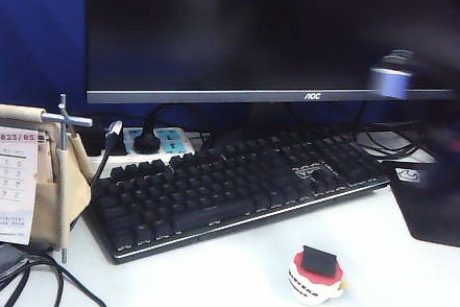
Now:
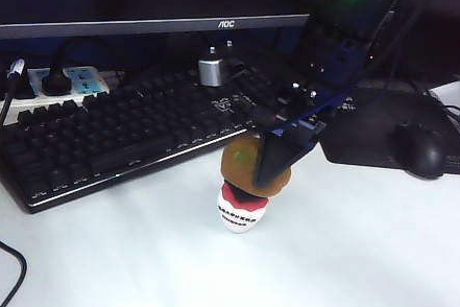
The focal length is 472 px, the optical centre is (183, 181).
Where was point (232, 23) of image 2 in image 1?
[318, 95]
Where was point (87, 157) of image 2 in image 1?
[170, 214]
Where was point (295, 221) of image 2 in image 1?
[375, 299]
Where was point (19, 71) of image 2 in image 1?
[117, 132]
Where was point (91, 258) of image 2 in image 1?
out of view
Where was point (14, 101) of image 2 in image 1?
[109, 158]
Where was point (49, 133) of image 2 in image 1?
[138, 189]
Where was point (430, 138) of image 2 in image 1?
out of view
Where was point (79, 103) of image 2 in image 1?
[166, 163]
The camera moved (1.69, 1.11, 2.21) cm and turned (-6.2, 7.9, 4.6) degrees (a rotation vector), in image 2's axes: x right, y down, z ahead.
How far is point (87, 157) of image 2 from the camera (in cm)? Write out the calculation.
In image 1: (170, 214)
Lens distortion: small
Without the rotation = (170, 214) rotated by (6.2, -7.9, -4.6) degrees = (105, 167)
Shift in x = 105 − 87 = 18 px
Pixels from centre = 105 − 183 = -78 px
Depth = (focal length × move right − pixels from centre × move ahead) / shift = (472 × 1.69 − (-78) × 2.21) / 18 = (797.68 − (-172.38)) / 18 = 970.06 / 18 = 53.9 cm
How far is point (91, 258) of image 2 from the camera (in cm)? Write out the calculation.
In image 1: out of view, so can't triangulate
Depth by eye ≈ 46.8 cm
